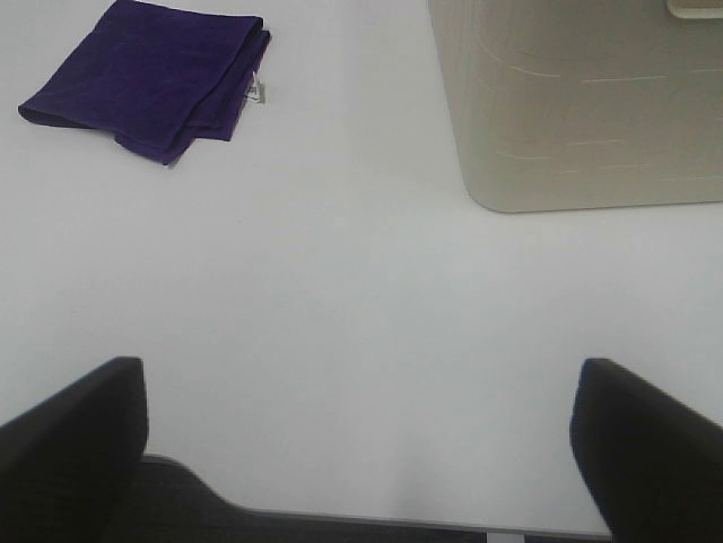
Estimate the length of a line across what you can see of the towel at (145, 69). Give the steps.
Real size ≈ 15.3 cm
Opposite edges: (76, 47), (242, 100)
Apparent size = √((242 − 76)² + (100 − 47)²) = 174 px
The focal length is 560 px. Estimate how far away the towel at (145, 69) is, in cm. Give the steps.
Distance = focal length × real size ÷ apparent size = 560 × 15.3 ÷ 174 = 49.2 cm
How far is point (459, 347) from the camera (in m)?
0.357
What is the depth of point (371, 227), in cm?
41.1
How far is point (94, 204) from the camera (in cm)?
42.6
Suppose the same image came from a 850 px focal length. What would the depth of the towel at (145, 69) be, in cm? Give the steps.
Distance = focal length × real size ÷ apparent size = 850 × 15.3 ÷ 174 = 74.7 cm
